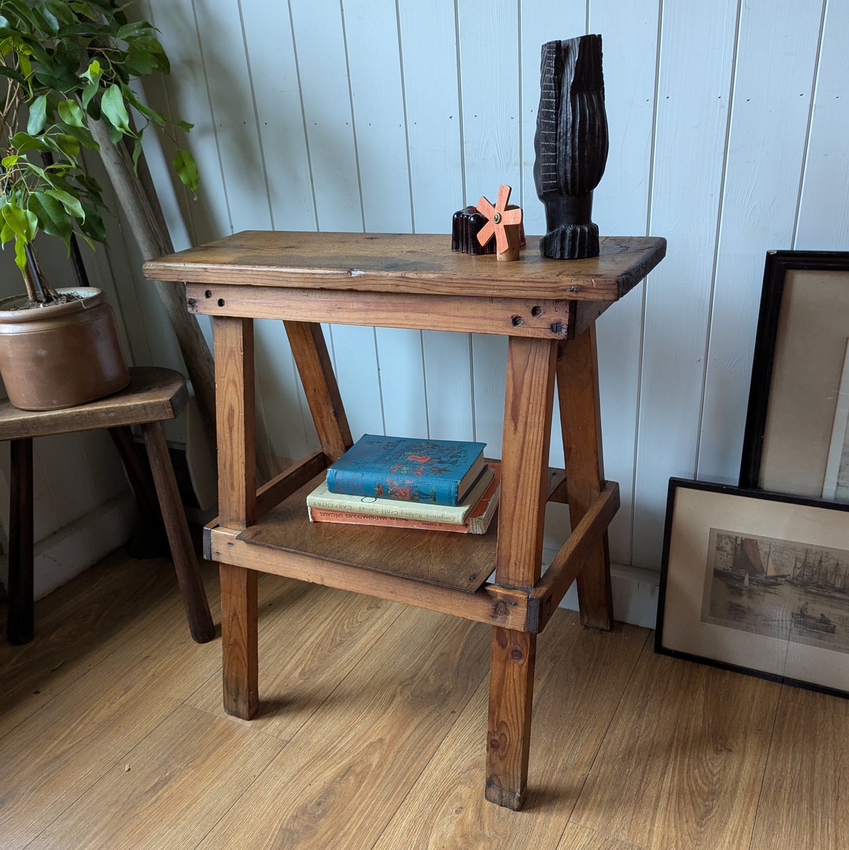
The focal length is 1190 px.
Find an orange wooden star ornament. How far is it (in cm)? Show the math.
Position in the image: (502, 224)
Edges: (498, 187), (506, 259)
Size in pixels = sqrt((506 - 498)^2 + (259 - 187)^2) = 72 px
Actual size ≈ 7.7 cm
Depth = focal length * actual size / size in pixels = 1190 * 7.7 / 72 = 127.3 cm
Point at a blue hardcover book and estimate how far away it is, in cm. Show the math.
Position in the image: (407, 469)
Edges: (327, 469), (483, 468)
Size in pixels = sqrt((483 - 327)^2 + (469 - 468)^2) = 156 px
Actual size ≈ 19.1 cm
Depth = focal length * actual size / size in pixels = 1190 * 19.1 / 156 = 145.7 cm
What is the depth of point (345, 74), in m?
1.552
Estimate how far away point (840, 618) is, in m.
1.480
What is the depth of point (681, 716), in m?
1.491
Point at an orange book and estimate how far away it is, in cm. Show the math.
Position in the image: (422, 524)
Edges: (310, 521), (497, 507)
Size in pixels = sqrt((497 - 310)^2 + (521 - 507)^2) = 188 px
Actual size ≈ 22.7 cm
Depth = focal length * actual size / size in pixels = 1190 * 22.7 / 188 = 143.7 cm
